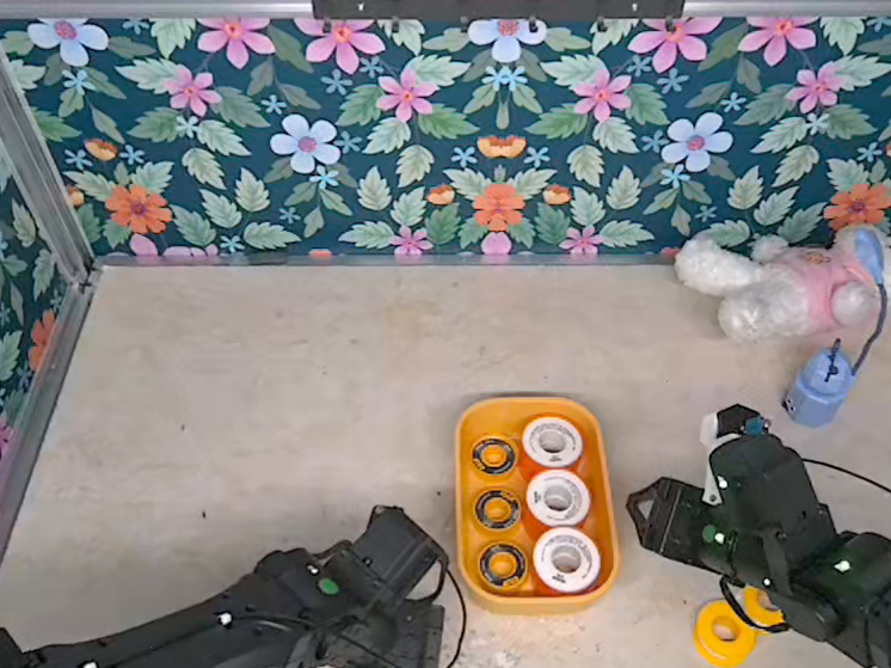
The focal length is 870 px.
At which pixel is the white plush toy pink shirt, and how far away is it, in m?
(767, 289), 1.057 m
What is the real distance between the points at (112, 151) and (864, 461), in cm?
100.0
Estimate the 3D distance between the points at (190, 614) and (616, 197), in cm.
83.0
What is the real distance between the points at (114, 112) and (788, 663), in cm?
98.7
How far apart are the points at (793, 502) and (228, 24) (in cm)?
77.7
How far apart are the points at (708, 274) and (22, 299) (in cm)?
88.9
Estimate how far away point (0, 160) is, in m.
1.084
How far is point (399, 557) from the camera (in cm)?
68.3
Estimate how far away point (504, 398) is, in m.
1.073
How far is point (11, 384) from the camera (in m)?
1.118
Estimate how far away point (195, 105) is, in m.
1.068
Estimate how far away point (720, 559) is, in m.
0.717
